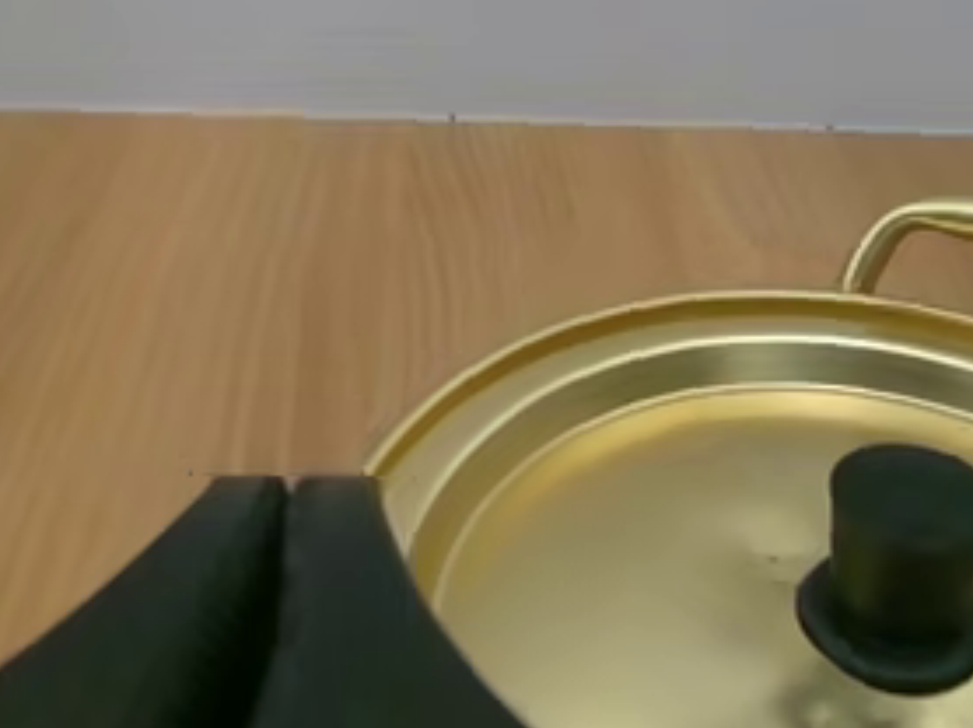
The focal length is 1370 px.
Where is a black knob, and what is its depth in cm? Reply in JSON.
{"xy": [894, 614], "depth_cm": 19.8}
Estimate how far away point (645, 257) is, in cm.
42.5
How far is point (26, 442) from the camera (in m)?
0.347
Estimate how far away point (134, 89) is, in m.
0.508
